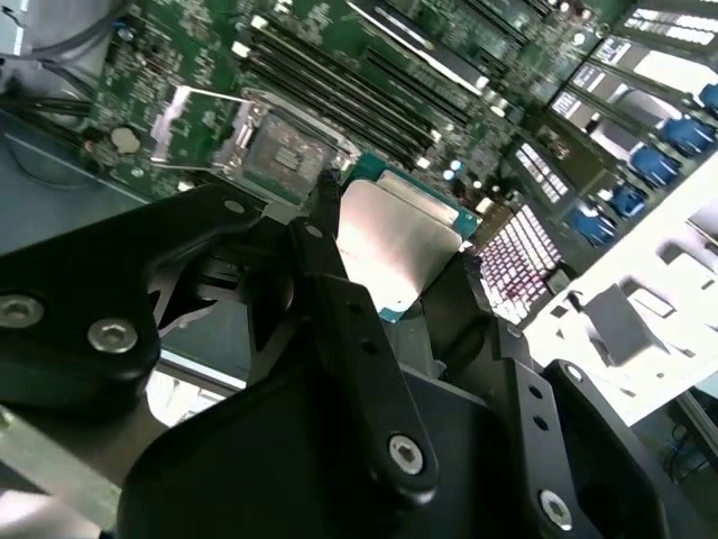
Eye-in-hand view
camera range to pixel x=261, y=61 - 12 inches.
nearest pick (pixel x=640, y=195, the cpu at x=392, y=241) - The cpu at x=392, y=241.
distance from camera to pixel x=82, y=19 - 12 inches.
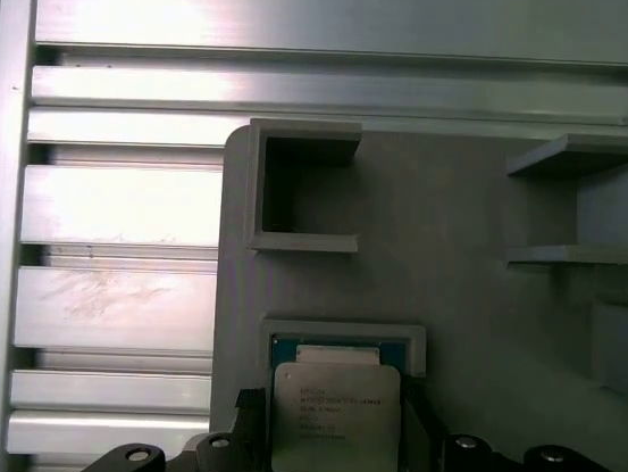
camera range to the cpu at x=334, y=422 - 6 inches.
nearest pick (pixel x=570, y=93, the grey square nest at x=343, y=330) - The grey square nest at x=343, y=330.
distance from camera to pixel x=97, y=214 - 7 inches.
